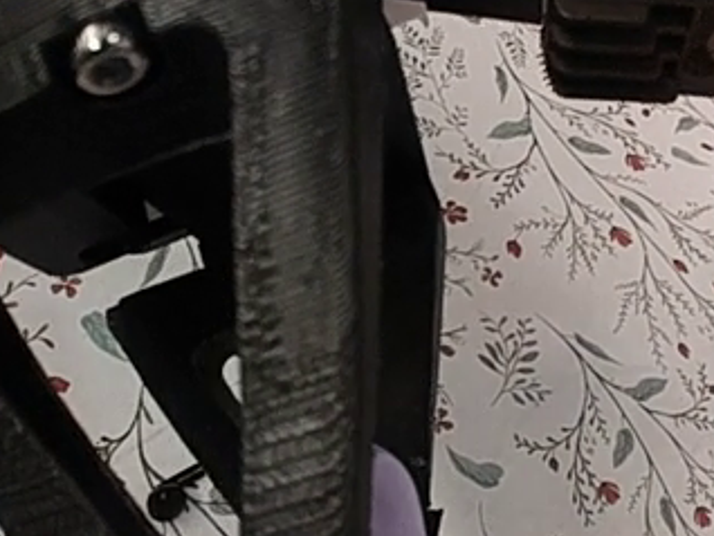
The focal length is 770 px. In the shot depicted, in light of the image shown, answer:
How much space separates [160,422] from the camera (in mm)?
315

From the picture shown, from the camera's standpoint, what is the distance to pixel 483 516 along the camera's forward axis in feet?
1.036

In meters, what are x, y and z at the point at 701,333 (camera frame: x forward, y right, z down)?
(0.403, 0.195, 0.036)

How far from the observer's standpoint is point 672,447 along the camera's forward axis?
0.354 metres

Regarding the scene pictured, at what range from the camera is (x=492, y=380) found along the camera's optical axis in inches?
14.19

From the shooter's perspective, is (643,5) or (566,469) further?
(566,469)

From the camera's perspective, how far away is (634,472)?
0.342 metres

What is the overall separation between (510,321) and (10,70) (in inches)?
13.51

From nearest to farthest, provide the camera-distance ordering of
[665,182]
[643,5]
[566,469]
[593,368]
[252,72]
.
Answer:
1. [252,72]
2. [643,5]
3. [566,469]
4. [593,368]
5. [665,182]

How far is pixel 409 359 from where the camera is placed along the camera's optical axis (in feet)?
0.417

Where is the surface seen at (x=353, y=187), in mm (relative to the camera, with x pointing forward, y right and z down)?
(59, 0, -6)

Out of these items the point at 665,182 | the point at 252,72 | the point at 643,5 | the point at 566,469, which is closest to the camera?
the point at 252,72

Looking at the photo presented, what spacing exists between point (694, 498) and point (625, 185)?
20.9 cm

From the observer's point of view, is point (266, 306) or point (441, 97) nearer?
point (266, 306)

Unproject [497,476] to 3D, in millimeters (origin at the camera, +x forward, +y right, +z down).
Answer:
(329, 63, 93)

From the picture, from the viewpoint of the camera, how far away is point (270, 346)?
59 millimetres

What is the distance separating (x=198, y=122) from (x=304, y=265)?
0.022m

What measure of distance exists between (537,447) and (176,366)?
0.246 metres

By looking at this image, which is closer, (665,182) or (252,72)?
(252,72)

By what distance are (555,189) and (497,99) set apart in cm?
8.1

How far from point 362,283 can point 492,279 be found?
34.5cm

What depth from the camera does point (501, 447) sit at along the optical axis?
0.339 m

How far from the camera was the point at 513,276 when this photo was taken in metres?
0.402
